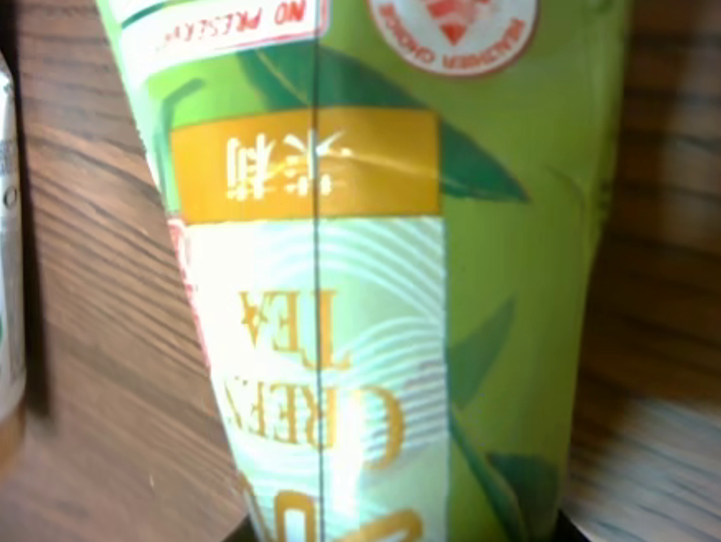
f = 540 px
Q1. The spot at pixel (697, 58) and the spot at pixel (172, 291): which of them is farther from the lens?
[A] the spot at pixel (697, 58) [B] the spot at pixel (172, 291)
A1. [B] the spot at pixel (172, 291)

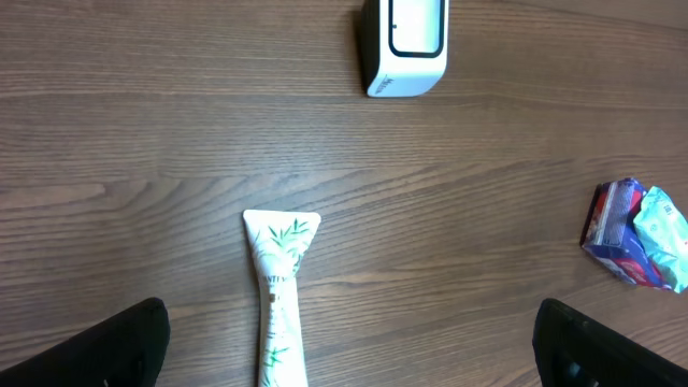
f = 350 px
Q2. The spot at pixel (90, 146) and the spot at pixel (500, 114): which of them is farther from the lens?
[A] the spot at pixel (90, 146) [B] the spot at pixel (500, 114)
A2. [B] the spot at pixel (500, 114)

